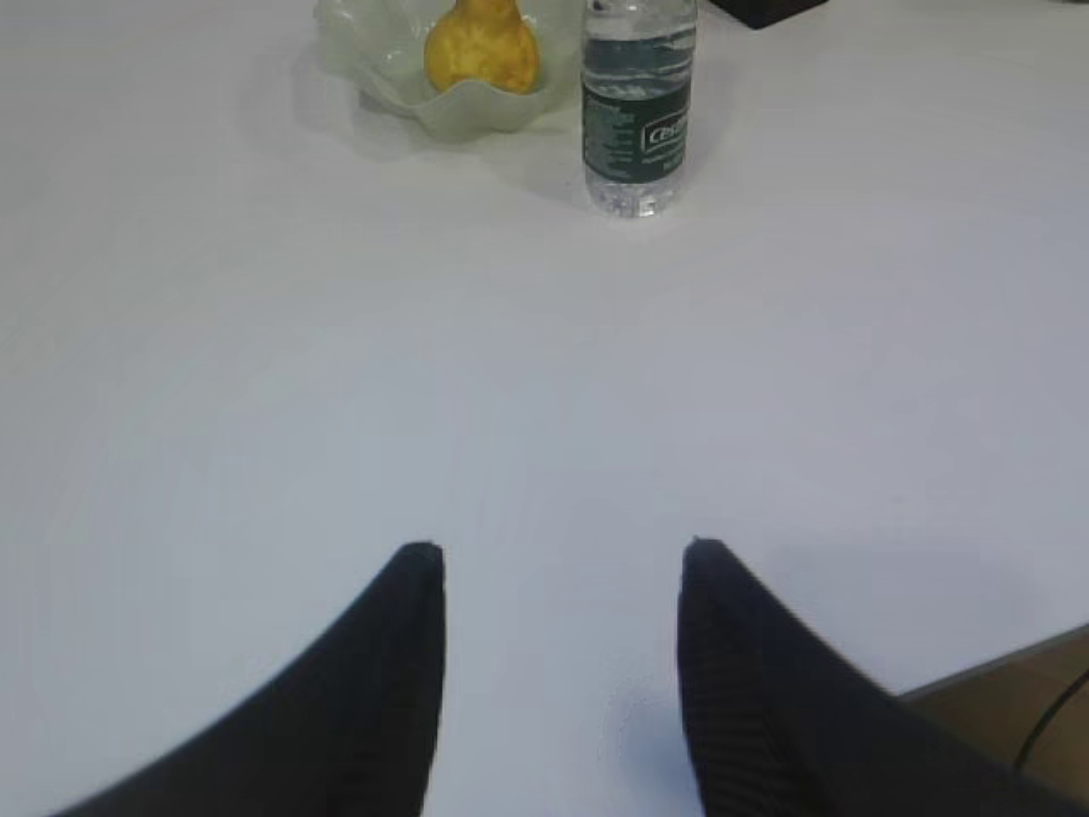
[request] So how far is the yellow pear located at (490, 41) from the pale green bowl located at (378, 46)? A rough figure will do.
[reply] From the yellow pear located at (490, 41) to the pale green bowl located at (378, 46) it is 5 inches.
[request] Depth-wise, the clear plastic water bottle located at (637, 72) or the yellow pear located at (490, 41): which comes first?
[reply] Looking at the clear plastic water bottle located at (637, 72) and the yellow pear located at (490, 41), the camera sits closer to the clear plastic water bottle.
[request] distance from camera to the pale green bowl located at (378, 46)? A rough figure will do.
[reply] In this image, the depth of the pale green bowl located at (378, 46) is roughly 24 inches.
